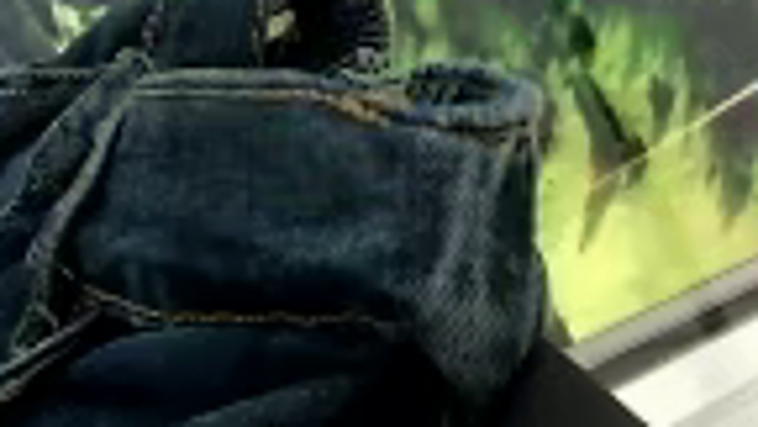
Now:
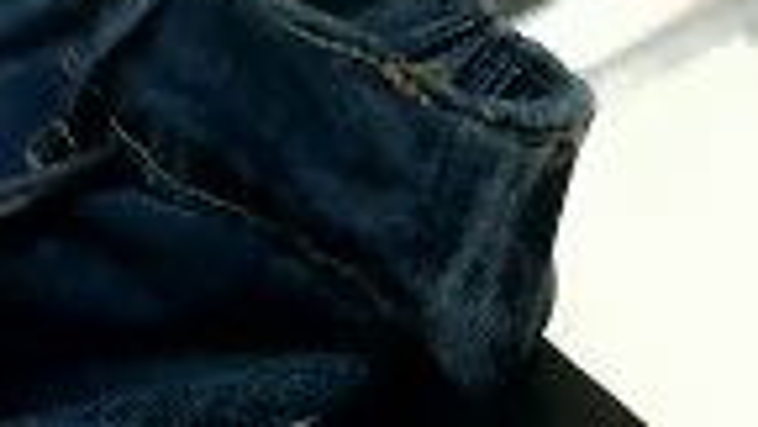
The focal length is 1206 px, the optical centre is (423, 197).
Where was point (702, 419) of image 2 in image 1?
out of view
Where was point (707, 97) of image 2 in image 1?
out of view
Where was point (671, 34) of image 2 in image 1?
out of view
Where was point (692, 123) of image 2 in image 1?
out of view
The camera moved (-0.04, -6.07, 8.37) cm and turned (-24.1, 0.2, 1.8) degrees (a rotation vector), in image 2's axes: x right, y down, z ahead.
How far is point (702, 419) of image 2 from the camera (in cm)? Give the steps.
Same point in image 1: out of view, so can't triangulate
Depth ~ 47.7 cm
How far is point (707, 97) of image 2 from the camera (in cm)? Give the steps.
Same point in image 1: out of view, so can't triangulate
Depth ~ 45.3 cm
